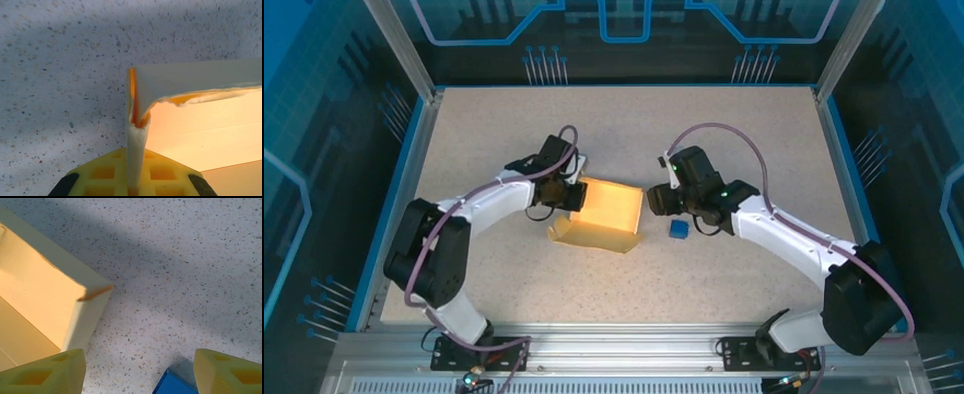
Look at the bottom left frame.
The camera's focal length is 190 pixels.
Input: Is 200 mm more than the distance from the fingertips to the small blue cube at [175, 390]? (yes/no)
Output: Yes.
